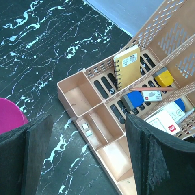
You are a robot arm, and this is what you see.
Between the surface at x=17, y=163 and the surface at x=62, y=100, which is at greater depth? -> The surface at x=62, y=100.
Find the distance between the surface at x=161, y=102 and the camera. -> 17.3 in.
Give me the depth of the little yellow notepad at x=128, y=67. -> 16.0 in.
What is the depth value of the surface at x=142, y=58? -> 19.4 in.
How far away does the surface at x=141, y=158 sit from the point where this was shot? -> 4.1 in.
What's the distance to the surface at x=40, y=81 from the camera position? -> 16.2 in.
